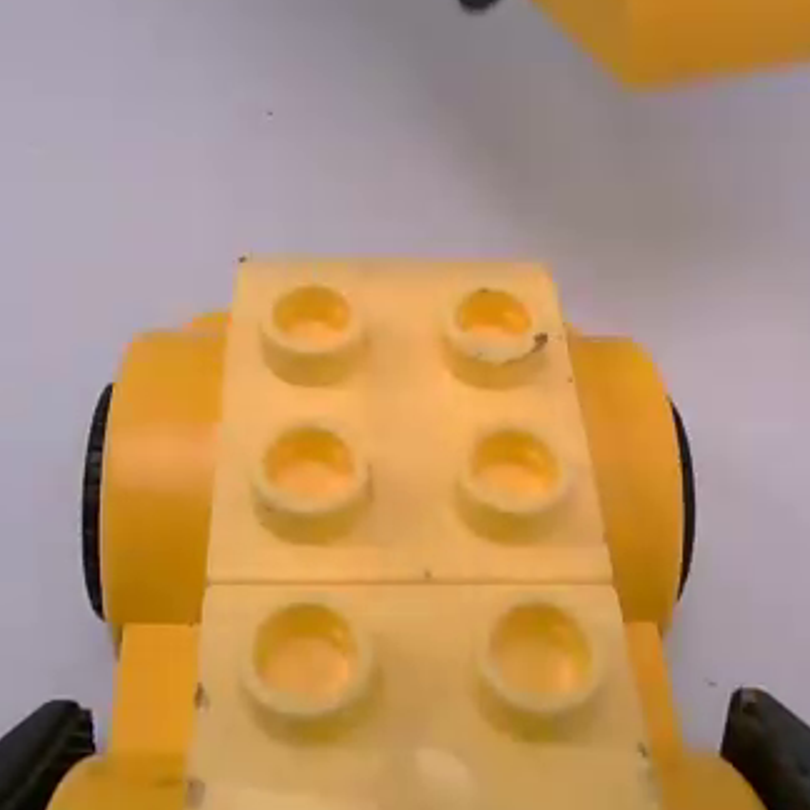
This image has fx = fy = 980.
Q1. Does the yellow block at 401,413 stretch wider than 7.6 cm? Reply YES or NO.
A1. NO.

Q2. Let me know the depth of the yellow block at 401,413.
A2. 84 mm.

